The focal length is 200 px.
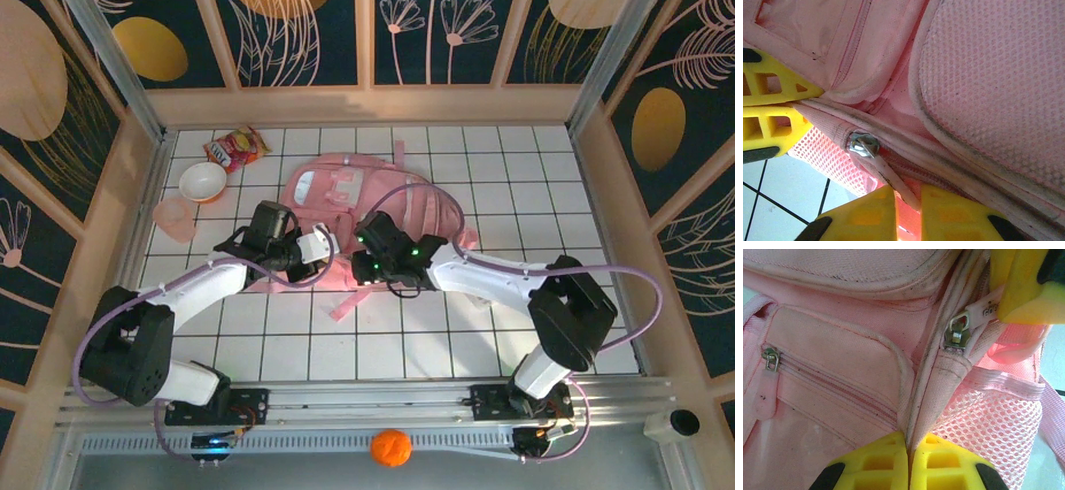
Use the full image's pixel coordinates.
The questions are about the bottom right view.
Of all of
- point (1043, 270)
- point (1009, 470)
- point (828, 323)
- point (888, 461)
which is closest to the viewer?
point (1043, 270)

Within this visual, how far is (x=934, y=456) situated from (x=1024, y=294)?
0.203 ft

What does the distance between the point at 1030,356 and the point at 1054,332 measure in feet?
0.285

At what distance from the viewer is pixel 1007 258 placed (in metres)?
0.077

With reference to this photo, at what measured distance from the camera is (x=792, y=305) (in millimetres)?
132

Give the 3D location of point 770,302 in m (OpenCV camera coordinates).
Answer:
(-0.094, -0.049, 0.140)

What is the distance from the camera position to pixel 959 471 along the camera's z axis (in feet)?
0.199

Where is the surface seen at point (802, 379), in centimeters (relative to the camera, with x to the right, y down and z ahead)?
(-6.4, 0.6, 12.6)

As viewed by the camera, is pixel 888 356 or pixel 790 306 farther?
pixel 790 306

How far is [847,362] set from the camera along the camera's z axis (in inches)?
4.41

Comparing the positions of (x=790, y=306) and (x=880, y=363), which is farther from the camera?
(x=790, y=306)

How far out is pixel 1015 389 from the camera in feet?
0.329

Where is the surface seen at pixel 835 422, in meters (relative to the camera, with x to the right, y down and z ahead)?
(-0.040, 0.031, 0.117)

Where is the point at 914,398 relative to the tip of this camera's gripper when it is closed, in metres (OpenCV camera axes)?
(0.004, -0.022, -0.010)

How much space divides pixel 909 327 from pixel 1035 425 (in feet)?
0.270

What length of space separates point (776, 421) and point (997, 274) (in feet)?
0.515

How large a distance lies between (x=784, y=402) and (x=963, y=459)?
0.389 ft

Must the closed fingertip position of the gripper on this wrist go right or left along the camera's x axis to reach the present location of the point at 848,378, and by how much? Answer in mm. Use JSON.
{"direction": "left", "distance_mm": 32}

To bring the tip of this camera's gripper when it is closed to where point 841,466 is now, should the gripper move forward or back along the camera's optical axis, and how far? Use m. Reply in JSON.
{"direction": "back", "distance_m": 0.031}

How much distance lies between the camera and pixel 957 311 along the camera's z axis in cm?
8.4

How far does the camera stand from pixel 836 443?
11.8 cm

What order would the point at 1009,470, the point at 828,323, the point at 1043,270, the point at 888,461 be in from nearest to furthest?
the point at 1043,270
the point at 888,461
the point at 1009,470
the point at 828,323

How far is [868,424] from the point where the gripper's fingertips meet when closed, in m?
0.026

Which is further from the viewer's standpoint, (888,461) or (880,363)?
(880,363)

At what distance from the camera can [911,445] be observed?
77 mm

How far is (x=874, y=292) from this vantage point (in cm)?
10.1

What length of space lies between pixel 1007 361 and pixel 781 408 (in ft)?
0.478
